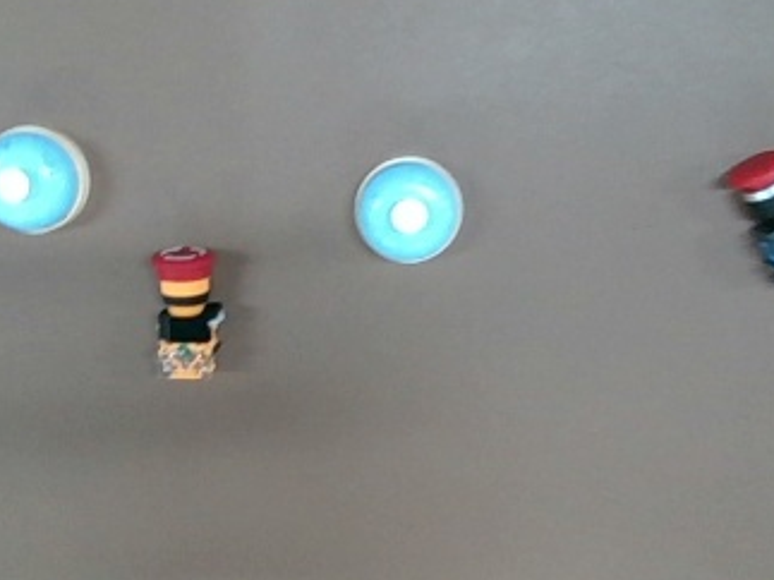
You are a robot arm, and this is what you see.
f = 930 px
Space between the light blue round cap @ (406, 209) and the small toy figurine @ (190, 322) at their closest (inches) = 3
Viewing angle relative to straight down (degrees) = 11
